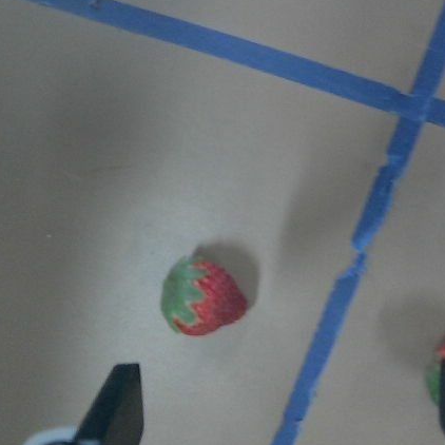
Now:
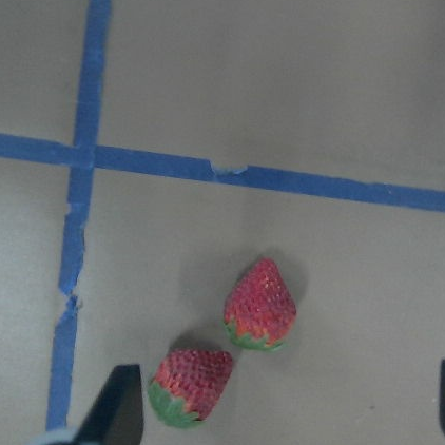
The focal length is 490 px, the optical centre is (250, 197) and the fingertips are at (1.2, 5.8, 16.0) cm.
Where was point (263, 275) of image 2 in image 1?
out of view
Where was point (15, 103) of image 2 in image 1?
[362, 41]
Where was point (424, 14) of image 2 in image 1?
out of view
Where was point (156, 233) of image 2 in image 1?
out of view
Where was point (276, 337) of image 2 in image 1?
out of view
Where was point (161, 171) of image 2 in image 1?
out of view
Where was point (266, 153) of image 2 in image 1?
out of view
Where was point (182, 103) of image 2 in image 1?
out of view
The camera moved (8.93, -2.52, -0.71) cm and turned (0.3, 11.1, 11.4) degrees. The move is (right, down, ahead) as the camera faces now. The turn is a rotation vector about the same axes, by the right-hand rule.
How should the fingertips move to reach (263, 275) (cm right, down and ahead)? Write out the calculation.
Same point in image 1: out of view, so can't triangulate
Estimated depth ≈ 21.0 cm
Right of the camera = (x − centre x) × depth / focal length = (263 − 250) × 21.0 / 490 = 0.6 cm
Down from the camera = (y − centre y) × depth / focal length = (275 − 197) × 21.0 / 490 = 3.3 cm
Offset = (right, down, depth) − fingertips = (0.6, 3.3, 21.0) − (1.2, 5.8, 16.0) = (-0.6, -2.5, 5.0) cm
Between the fingers? no
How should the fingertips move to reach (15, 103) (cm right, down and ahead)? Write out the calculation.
Same point in image 1: (362, 41)
Lens distortion: small
With the camera's turn undone = (362, 41) rotated by (-0.3, -11.1, -11.4) degrees = (234, 37)
Parallax in x = 234 − 15 = 219 px
Pixels from centre = 234 − 250 = -16 px
Depth = (focal length × move right − pixels from centre × move ahead) / parallax = (490 × 8.93 − (-16) × (-0.71)) / 219 = (4375.7 − 11.36) / 219 = 4364.34 / 219 = 19.9 cm
Right of the camera = (x − centre x) × depth / focal length = (15 − 250) × 19.9 / 490 = -9.5 cm
Down from the camera = (y − centre y) × depth / focal length = (103 − 197) × 19.9 / 490 = -3.8 cm
Offset = (right, down, depth) − fingertips = (-9.5, -3.8, 19.9) − (1.2, 5.8, 16.0) = (-10.7, -9.6, 3.9) cm
Between the fingers? no
